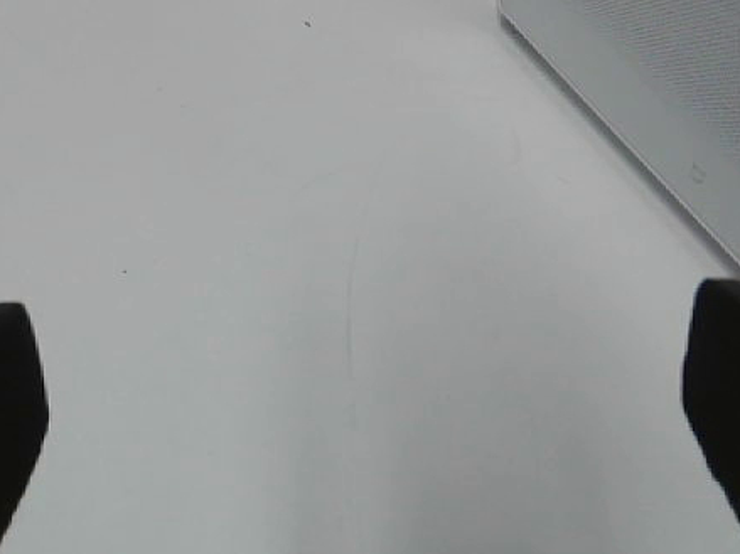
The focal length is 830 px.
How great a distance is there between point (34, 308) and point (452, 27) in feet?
0.991

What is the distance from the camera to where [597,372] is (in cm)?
39.4

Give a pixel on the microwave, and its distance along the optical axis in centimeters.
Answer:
(723, 12), 34.9 centimeters

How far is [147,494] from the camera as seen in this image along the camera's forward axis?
365mm

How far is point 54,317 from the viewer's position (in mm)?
412

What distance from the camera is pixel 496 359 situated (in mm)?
398

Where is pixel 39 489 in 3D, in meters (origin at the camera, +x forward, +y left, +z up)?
(0.367, 0.140, -0.089)

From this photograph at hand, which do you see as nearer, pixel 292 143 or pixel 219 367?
pixel 219 367

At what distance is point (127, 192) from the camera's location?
454mm

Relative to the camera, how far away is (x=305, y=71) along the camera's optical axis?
0.506 metres

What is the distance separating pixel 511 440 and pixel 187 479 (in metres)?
0.141

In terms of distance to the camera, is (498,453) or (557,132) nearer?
(498,453)

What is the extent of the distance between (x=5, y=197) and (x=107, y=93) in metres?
0.090

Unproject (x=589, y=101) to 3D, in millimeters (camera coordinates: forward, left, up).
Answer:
(470, -125, 100)

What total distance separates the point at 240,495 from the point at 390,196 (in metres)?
0.174

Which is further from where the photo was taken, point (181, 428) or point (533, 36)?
point (533, 36)

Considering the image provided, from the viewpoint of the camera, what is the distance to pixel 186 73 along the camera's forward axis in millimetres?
506

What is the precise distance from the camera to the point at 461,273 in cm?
42.4
